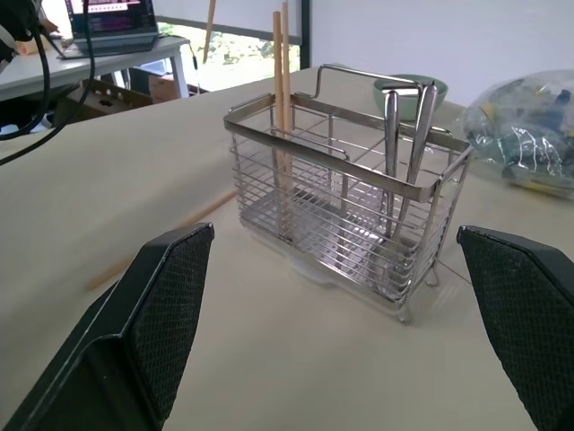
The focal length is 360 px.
Tell me how far into the scene the small shiny metal spoon located at (391, 153) sits, measured from the camera. Answer in a sentence.
Answer: It's 282 mm away.
What's the straight distance from the small shiny metal spoon located at (391, 153) over to pixel (187, 214)? Tell me briefly.
Answer: Around 261 mm.
When you look at this picture and think about how far things are from the camera, which would you say is nearer, pixel (291, 295) or pixel (163, 323)? Answer in a sentence.
Answer: The nearer one is pixel (163, 323).
Which has more distance from the camera: pixel (205, 240) or pixel (560, 294)? Answer in a sentence.
Answer: I think pixel (205, 240).
Which has the larger depth value, pixel (538, 317) or pixel (187, 214)? Answer in a sentence.
Answer: Pixel (187, 214) is further away.
How far is pixel (384, 287) from where the picture was taken? Answer in a sentence.
Answer: That's 309 mm.
